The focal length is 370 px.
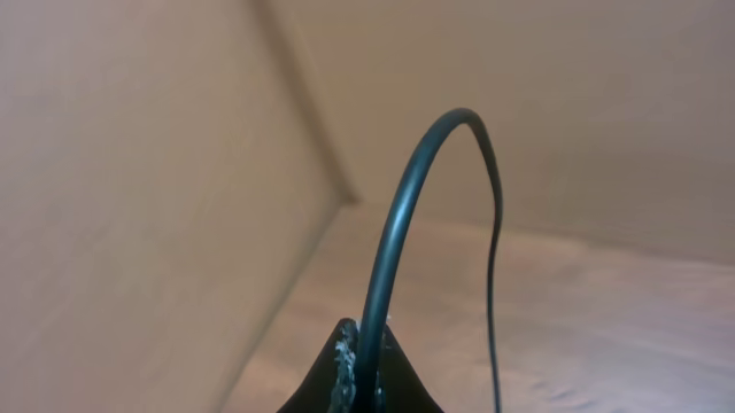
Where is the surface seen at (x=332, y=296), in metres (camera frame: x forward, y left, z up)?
(0.721, 0.070, -0.173)

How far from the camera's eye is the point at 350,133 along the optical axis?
2.333ft

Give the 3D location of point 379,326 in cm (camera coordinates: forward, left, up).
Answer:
(8.0, -0.2, -2.6)

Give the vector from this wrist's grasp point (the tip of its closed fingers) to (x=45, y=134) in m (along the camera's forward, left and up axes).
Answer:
(0.296, 0.342, 0.111)

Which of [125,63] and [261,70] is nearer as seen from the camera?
[125,63]

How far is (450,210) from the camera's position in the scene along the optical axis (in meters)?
0.751

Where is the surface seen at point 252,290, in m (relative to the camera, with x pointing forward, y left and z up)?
(0.681, 0.213, -0.153)

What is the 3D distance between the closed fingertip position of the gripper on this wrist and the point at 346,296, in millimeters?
632

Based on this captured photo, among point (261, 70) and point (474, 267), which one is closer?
point (261, 70)

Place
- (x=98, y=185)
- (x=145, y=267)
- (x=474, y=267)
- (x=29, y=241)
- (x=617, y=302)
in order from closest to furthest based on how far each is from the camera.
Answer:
(x=29, y=241)
(x=98, y=185)
(x=145, y=267)
(x=617, y=302)
(x=474, y=267)

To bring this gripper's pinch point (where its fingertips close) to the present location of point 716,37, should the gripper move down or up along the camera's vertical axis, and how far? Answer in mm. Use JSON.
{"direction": "up", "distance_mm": 196}

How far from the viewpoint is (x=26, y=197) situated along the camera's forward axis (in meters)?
0.386

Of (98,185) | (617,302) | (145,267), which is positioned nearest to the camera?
(98,185)

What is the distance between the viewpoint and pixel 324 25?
21.79 inches

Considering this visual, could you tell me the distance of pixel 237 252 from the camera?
64.0 cm

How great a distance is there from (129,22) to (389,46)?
0.328m

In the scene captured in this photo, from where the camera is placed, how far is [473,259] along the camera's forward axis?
68.3 cm

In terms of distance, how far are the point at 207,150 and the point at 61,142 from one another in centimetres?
18.3

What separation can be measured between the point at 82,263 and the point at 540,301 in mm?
646

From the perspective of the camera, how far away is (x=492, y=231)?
2.329 feet

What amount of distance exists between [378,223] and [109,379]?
0.523 metres

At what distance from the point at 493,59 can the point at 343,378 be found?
0.488 metres

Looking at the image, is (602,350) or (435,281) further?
(435,281)

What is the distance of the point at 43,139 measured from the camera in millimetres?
390

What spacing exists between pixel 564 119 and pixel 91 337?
2.198 feet

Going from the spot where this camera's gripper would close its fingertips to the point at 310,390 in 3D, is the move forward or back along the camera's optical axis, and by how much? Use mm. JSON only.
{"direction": "back", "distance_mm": 34}

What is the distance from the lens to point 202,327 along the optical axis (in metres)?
0.602
